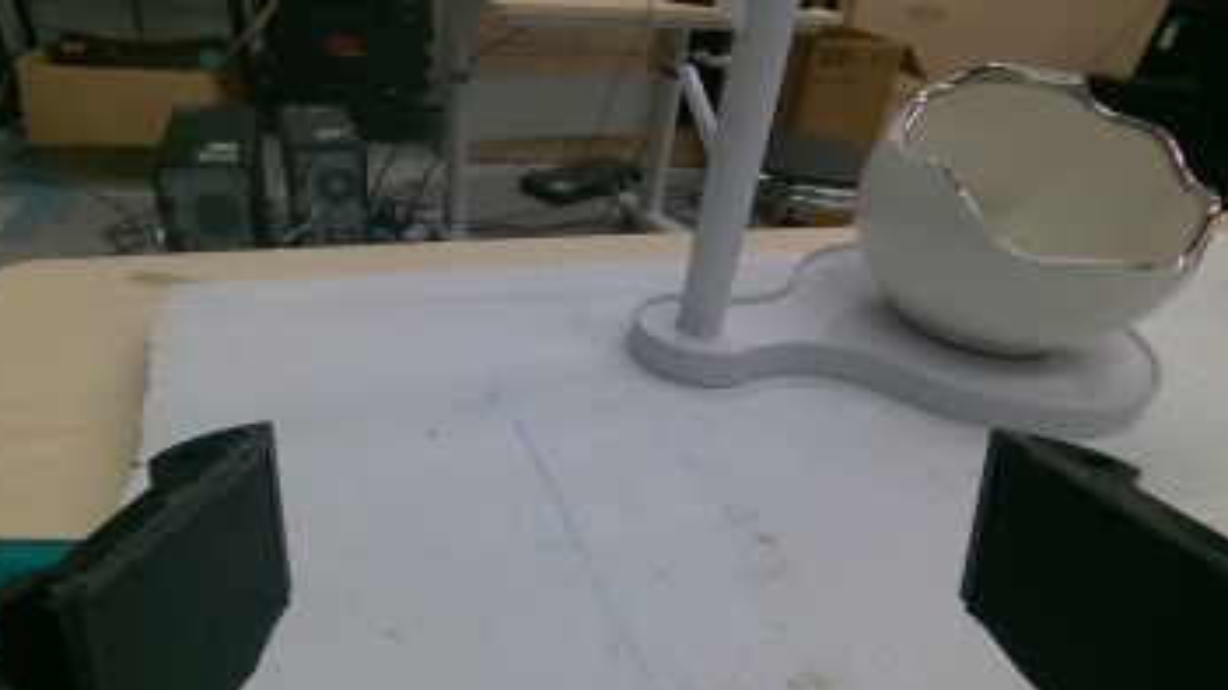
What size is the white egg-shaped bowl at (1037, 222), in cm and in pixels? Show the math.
Real size ≈ 12.3 cm
Edges: (889, 131), (1156, 305)
Size in the image = sqrt((1156 - 889)^2 + (305 - 131)^2) = 319 px
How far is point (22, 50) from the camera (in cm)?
245.7
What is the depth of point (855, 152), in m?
1.384
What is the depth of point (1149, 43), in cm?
313.3
